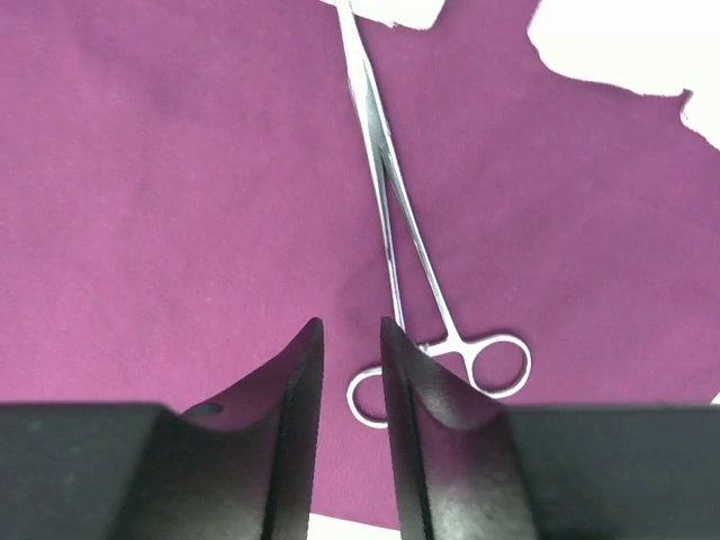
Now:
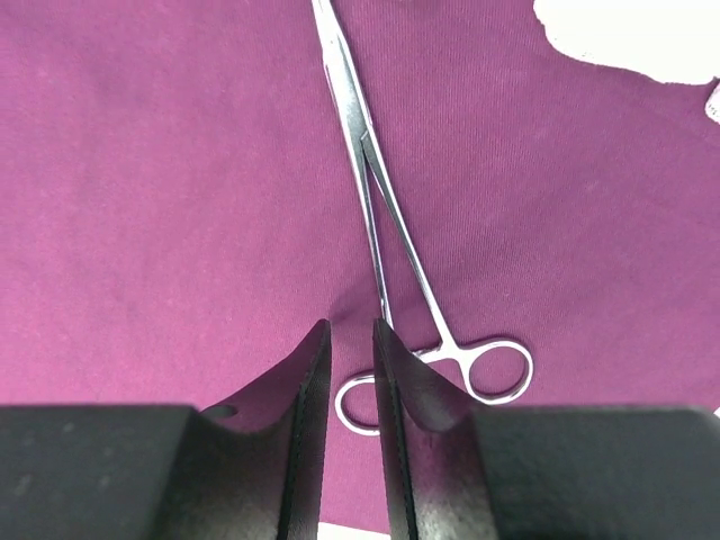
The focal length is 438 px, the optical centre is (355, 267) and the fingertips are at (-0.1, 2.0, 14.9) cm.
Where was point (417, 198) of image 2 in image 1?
[431, 200]
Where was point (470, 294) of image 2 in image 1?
[476, 289]
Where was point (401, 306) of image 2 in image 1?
[411, 303]
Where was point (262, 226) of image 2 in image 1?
[295, 228]
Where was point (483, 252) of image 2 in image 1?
[490, 249]
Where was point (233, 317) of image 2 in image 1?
[265, 313]
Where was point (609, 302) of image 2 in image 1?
[607, 295]
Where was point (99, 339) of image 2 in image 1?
[142, 335]
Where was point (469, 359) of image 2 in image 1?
[473, 353]
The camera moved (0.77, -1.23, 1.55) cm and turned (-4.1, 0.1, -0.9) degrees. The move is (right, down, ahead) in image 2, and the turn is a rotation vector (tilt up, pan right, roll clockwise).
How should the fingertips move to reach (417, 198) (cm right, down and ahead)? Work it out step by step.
Match in image 1: (431, 200)
Lens distortion: small
With the camera's turn undone = (431, 200) rotated by (4.1, -0.1, 0.9) degrees = (433, 169)
Disparity in y = 169 - 198 = -29 px
Pixels from centre = 169 - 267 = -98 px
Depth = (focal length * move down - pixels from centre * move ahead) / disparity = (438 * (-1.23) - (-98) * 1.55) / (-29) = (-538.74 - (-151.9)) / (-29) = -386.84 / (-29) = 13.3 cm
Right of the camera = (x - centre x) * depth / focal length = (417 - 355) * 13.3 / 438 = 1.9 cm
Down from the camera = (y - centre y) * depth / focal length = (198 - 267) * 13.3 / 438 = -2.1 cm
From the fingertips = (right, down, depth) - fingertips = (1.9, -2.1, 13.3) - (-0.1, 2.0, 14.9) = (2.0, -4.1, -1.6) cm
If I closed now, would that point be between the fingertips? no
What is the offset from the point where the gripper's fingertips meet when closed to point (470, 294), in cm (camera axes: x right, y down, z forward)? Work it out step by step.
Match in image 1: (476, 289)
Lens distortion: small
With the camera's turn undone = (476, 289) rotated by (4.1, -0.1, 0.9) degrees = (475, 260)
Disparity in y = 260 - 294 = -34 px
Pixels from centre = 260 - 267 = -7 px
Depth = (focal length * move down - pixels from centre * move ahead) / disparity = (438 * (-1.23) - (-7) * 1.55) / (-34) = (-538.74 - (-10.85)) / (-34) = -527.89 / (-34) = 15.5 cm
Right of the camera = (x - centre x) * depth / focal length = (470 - 355) * 15.5 / 438 = 4.1 cm
Down from the camera = (y - centre y) * depth / focal length = (294 - 267) * 15.5 / 438 = 1.0 cm
From the fingertips = (right, down, depth) - fingertips = (4.1, 1.0, 15.5) - (-0.1, 2.0, 14.9) = (4.2, -1.0, 0.6) cm
If I closed now, would that point be between the fingertips? maybe
